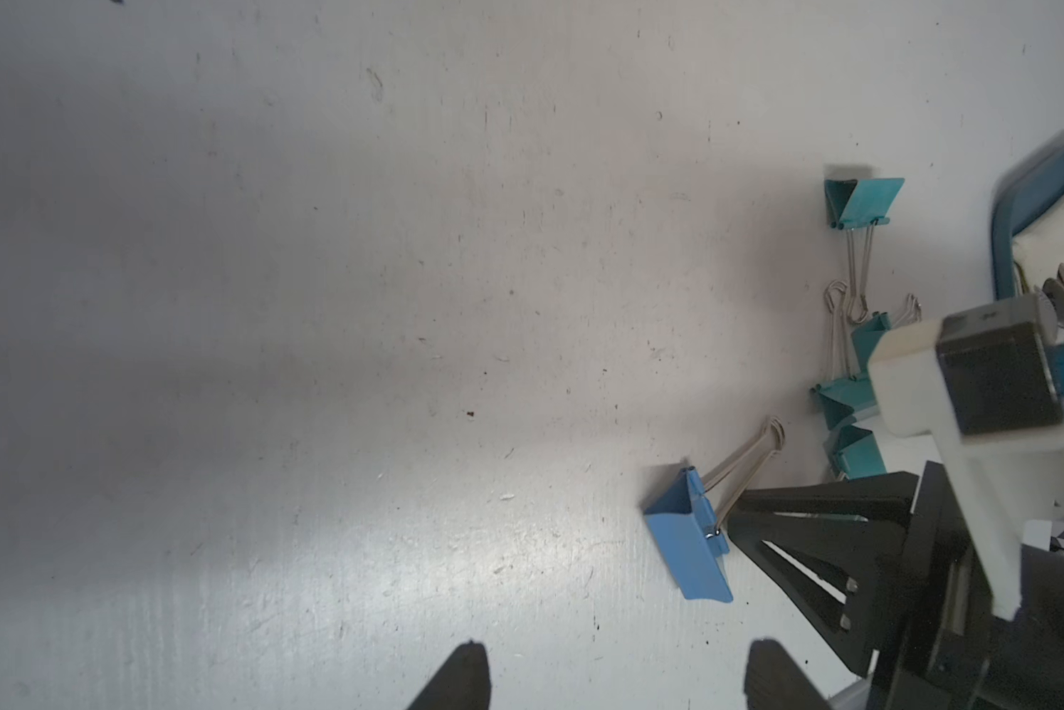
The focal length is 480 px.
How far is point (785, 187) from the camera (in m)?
0.256
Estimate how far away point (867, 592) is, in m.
0.189
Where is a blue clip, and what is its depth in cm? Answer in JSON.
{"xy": [680, 516], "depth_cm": 21.0}
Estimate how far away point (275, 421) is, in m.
0.139
